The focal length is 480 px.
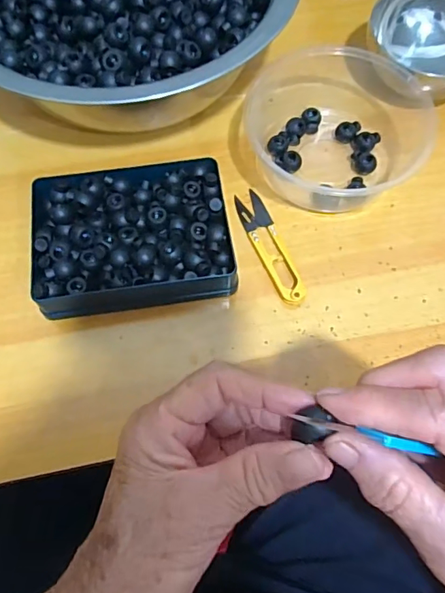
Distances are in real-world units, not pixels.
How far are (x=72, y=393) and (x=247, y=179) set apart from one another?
224mm

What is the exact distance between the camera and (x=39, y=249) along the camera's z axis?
1.141 feet

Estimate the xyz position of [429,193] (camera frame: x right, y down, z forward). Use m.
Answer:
(0.173, -0.086, 0.408)

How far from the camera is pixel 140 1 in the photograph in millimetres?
373

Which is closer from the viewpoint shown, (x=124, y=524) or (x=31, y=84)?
(x=124, y=524)

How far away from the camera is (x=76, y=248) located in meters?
0.353

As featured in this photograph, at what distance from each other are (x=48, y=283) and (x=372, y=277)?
0.789 feet

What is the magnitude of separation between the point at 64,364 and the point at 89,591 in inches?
7.16

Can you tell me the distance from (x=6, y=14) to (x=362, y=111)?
1.000ft

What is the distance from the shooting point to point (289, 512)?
380 mm

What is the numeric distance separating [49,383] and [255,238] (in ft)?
0.618

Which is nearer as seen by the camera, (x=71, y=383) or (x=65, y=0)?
(x=71, y=383)

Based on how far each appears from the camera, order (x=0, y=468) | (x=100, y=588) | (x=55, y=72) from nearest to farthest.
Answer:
1. (x=100, y=588)
2. (x=0, y=468)
3. (x=55, y=72)

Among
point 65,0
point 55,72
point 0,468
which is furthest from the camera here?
point 65,0

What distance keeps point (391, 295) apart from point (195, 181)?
175 mm

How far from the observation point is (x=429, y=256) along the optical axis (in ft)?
1.264

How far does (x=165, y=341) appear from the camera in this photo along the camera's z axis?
1.166 feet

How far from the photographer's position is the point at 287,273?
37.3 centimetres

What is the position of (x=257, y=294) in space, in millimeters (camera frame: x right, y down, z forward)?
(27, -1, 370)

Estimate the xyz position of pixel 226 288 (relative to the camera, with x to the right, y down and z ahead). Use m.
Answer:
(0.003, -0.006, 0.361)

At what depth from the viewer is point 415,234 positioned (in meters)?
0.394

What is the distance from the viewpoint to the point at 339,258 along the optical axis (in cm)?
38.2

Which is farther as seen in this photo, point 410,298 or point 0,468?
point 410,298
